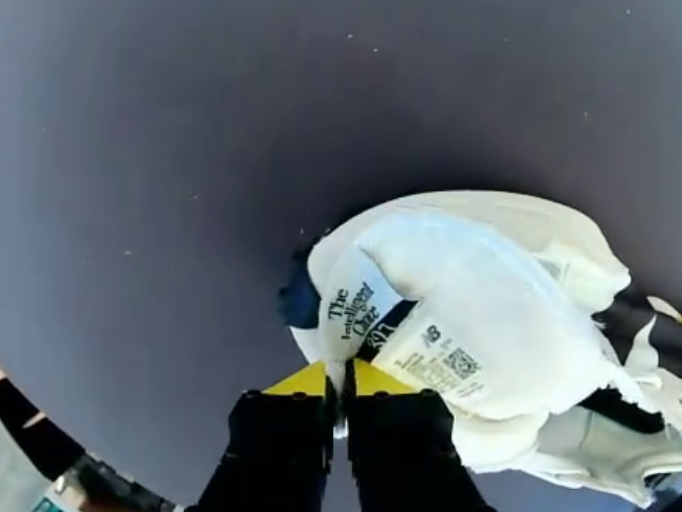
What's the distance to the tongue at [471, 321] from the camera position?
96 millimeters
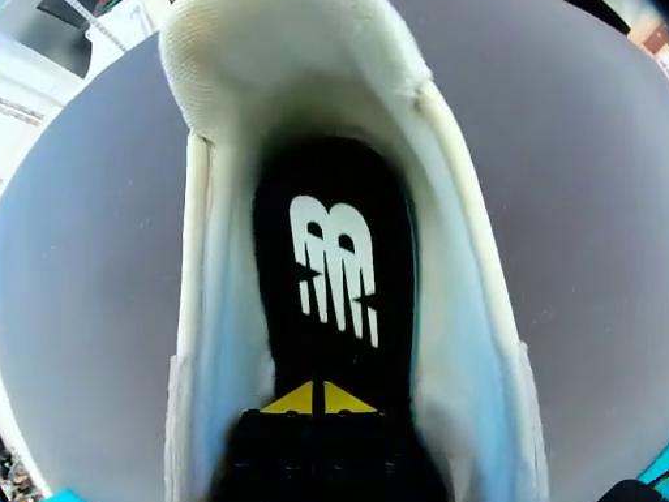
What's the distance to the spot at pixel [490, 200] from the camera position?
137 millimeters
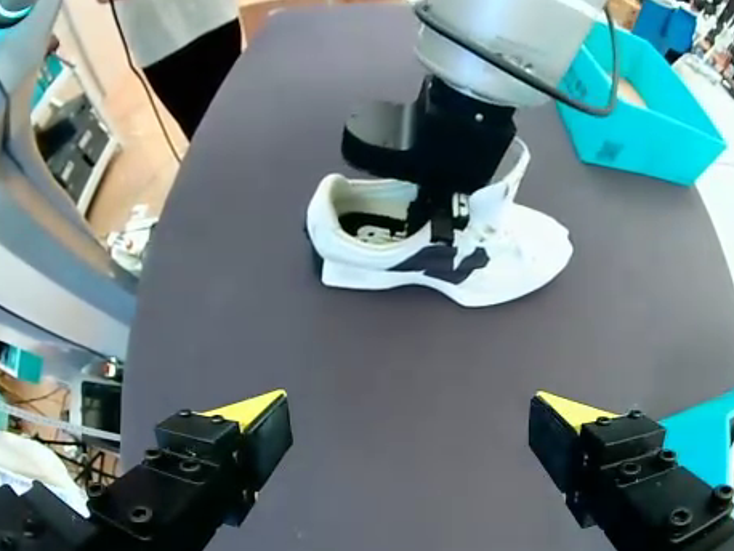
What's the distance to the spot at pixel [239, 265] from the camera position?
392 millimeters
